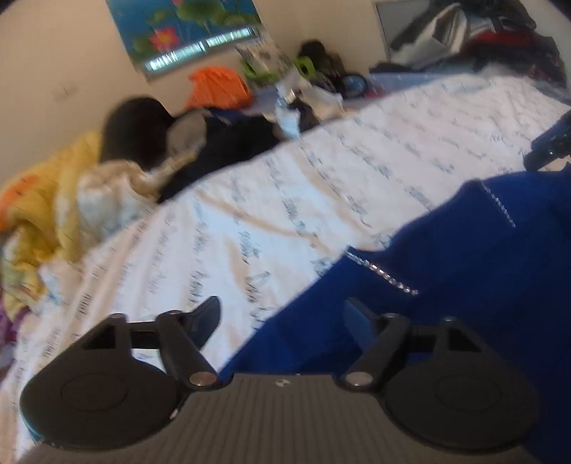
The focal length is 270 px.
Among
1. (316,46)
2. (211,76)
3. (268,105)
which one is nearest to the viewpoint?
(268,105)

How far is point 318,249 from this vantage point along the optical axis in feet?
0.834

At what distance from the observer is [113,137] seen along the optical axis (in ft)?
1.934

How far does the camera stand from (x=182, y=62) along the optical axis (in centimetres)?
163.5

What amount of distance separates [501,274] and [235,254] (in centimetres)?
26.3

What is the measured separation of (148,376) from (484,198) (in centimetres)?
30.2

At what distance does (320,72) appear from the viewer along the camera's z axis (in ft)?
2.455

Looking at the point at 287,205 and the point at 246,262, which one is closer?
the point at 246,262

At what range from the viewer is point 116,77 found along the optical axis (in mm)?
1365

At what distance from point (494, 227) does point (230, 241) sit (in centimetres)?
28.8

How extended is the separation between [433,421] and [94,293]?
41.4cm

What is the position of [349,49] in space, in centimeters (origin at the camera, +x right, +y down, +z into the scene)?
(66.3, -182.6, 202.8)

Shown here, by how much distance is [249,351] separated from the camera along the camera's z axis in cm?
18.7

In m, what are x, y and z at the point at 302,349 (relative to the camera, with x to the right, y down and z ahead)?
(0.015, 0.077, 0.172)

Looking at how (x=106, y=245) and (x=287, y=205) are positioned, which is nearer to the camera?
(x=287, y=205)

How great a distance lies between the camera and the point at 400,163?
1.046 ft

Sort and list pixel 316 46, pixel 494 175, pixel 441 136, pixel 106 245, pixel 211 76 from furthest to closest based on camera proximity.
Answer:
pixel 316 46
pixel 211 76
pixel 106 245
pixel 441 136
pixel 494 175

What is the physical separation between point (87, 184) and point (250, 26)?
2260 mm

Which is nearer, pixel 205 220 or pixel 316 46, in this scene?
pixel 205 220

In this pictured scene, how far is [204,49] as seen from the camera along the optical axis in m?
1.689

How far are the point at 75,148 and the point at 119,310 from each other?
62.1 centimetres

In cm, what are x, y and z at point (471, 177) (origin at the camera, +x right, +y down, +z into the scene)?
(22.6, -7.2, 25.0)

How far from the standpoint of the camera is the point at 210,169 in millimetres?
519
